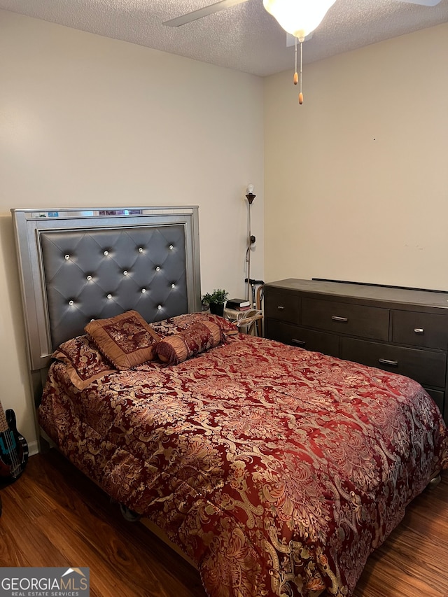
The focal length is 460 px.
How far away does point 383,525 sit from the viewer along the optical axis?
1897 millimetres

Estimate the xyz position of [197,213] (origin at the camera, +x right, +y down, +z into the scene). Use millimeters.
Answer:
(-199, -647, 3475)

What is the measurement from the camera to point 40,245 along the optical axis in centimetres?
262

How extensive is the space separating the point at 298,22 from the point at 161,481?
1.88m

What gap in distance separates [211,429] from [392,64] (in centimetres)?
279

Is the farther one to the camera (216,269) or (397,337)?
(216,269)

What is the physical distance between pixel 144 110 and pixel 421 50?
189cm

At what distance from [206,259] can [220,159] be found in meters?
0.82

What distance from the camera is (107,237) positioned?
293 centimetres

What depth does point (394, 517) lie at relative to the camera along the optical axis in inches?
77.8

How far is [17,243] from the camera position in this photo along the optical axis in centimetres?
253

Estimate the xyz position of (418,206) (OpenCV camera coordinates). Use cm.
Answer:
(136, -64, 320)

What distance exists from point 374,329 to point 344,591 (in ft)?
5.77

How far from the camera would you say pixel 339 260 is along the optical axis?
371 centimetres

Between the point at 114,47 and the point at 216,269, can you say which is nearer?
the point at 114,47

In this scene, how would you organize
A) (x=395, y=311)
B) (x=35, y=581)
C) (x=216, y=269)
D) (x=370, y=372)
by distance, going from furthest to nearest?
(x=216, y=269), (x=395, y=311), (x=370, y=372), (x=35, y=581)

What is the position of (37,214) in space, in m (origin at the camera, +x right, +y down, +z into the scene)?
(-1.06, -0.48, 2.59)

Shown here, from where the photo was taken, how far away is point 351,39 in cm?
312

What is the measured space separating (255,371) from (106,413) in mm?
825

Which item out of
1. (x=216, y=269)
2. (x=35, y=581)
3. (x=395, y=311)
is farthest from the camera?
(x=216, y=269)

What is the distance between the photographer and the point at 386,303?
9.69 feet

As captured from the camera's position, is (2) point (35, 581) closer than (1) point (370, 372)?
Yes

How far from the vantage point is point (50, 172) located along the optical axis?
2781 millimetres
